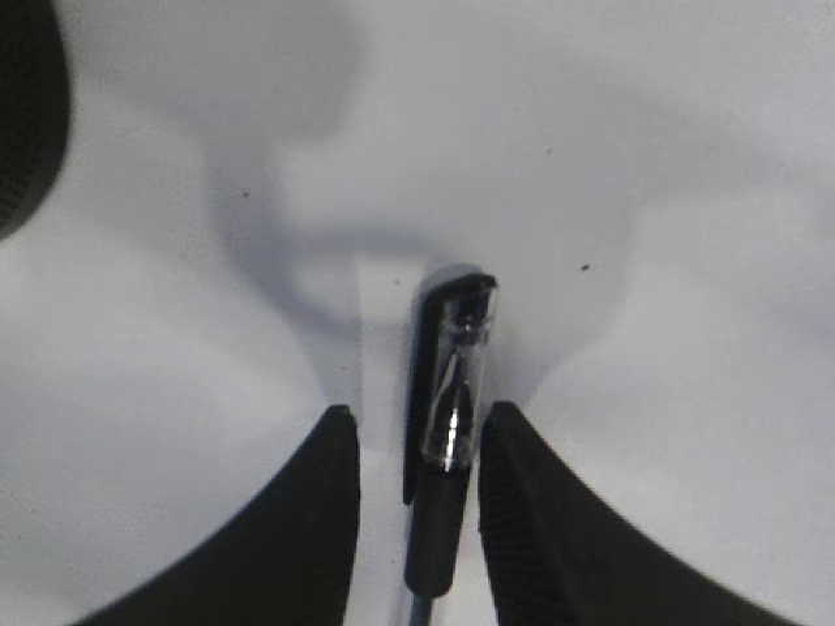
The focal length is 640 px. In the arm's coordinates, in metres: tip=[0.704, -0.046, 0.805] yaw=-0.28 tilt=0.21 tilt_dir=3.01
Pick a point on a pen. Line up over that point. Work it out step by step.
Pen: at (452, 417)
Going straight down, the gripper lands at: (414, 421)
Offset right in the image ≈ 0.007 m
Offset up in the image ≈ 0.002 m
Image right, in the arm's axes = (cos(yaw), sin(yaw)) = (cos(-0.28), sin(-0.28)) = (0.961, -0.276)
Image up, in the arm's axes = (-sin(yaw), cos(yaw)) = (0.276, 0.961)
Move = offset right × image right + offset up × image up = 0.007 × (0.961, -0.276) + 0.002 × (0.276, 0.961) = (0.007, 0.000) m
Target = tip + move = (0.704, -0.046) + (0.007, 0.000) = (0.711, -0.046) m
Length of the move = √(0.007² + 0.000²) = 0.007 m
Lined up before moving (within 0.02 m)? 0.007 < 0.02, so yes
